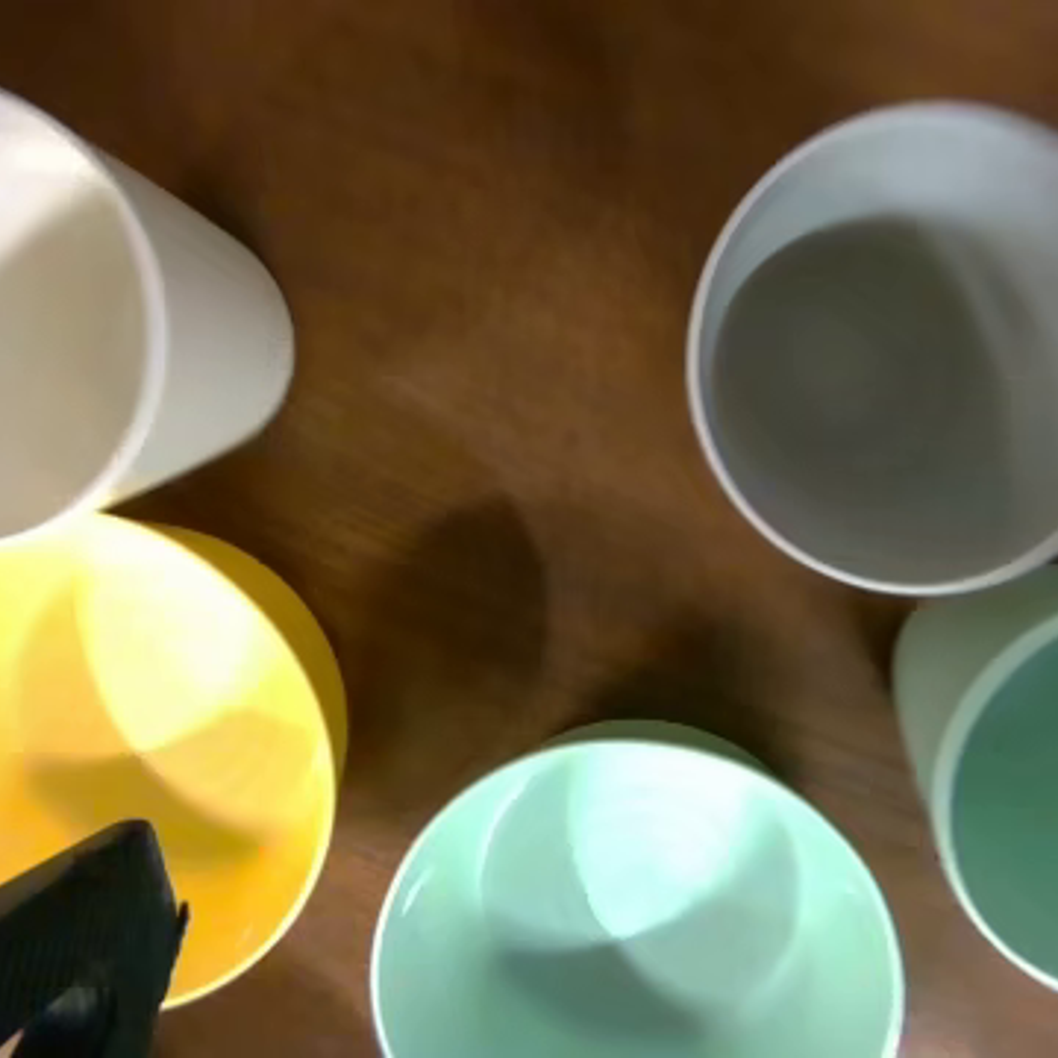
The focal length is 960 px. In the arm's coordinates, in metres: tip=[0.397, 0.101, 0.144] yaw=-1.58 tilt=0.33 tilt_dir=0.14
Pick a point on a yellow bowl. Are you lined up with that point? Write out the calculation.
Yellow bowl: pixel (77, 680)
Going straight down, the gripper lands at: (662, 589)
Offset right in the image ≈ -0.158 m
Offset up in the image ≈ -0.028 m
Image right, in the arm's axes = (cos(yaw), sin(yaw)) = (cos(-1.58), sin(-1.58)) = (-0.009, -1.000)
Image up, in the arm's axes = (-sin(yaw), cos(yaw)) = (1.000, -0.009)
Move = offset right · image right + offset up · image up = -0.158 · (-0.009, -1.000) + (-0.028) · (1.000, -0.009) = (-0.027, 0.158) m
New position = tip + move = (0.397, 0.101) + (-0.027, 0.158) = (0.370, 0.259) m
Distance to move = √((-0.027)² + 0.158²) = 0.160 m
Lined up (within 0.02 m)? 0.160 ≥ 0.02, so no
